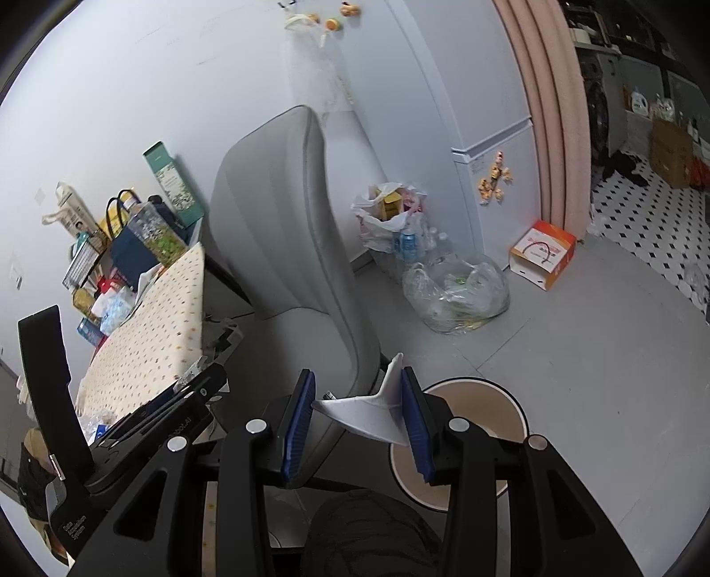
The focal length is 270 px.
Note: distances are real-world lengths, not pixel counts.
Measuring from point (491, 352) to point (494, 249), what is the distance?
0.389m

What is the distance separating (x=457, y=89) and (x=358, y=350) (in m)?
0.722

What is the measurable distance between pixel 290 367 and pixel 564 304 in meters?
0.994

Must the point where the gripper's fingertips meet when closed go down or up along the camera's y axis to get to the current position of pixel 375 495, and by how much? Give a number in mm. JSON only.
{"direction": "down", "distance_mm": 253}

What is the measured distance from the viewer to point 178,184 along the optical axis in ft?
2.562

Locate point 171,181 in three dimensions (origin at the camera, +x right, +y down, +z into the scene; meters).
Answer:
(-0.676, -0.451, 0.759)

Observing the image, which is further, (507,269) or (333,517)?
(507,269)

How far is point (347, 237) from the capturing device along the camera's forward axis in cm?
131.5

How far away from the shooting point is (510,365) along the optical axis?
80.6 cm

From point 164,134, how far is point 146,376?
0.939 meters

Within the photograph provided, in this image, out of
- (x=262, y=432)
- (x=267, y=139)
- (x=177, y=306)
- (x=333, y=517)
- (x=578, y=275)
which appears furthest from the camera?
(x=578, y=275)

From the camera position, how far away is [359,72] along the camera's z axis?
0.688m

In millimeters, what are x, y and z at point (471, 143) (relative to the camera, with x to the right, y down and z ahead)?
(338, -468, 643)

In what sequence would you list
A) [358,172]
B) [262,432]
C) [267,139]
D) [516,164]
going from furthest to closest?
[358,172], [516,164], [267,139], [262,432]

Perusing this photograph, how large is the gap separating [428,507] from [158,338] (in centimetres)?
52.6

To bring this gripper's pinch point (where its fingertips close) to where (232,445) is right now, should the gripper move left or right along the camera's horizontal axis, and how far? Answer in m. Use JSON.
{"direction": "left", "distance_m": 0.036}

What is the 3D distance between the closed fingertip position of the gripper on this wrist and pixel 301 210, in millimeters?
287

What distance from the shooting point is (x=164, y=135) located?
0.697m

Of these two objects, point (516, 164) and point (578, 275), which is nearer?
point (516, 164)

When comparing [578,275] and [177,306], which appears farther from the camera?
[578,275]

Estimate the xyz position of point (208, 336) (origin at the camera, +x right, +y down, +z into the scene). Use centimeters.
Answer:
(-71.5, 15.9, 119.3)

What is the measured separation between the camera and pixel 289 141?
35.7cm

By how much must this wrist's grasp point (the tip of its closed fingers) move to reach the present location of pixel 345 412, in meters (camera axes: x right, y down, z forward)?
(-0.005, 0.005, -0.030)

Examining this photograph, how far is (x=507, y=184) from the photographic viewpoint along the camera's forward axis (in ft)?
2.601

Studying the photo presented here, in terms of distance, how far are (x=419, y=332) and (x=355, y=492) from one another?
773 mm

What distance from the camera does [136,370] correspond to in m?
0.347

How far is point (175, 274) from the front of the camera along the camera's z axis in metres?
0.537
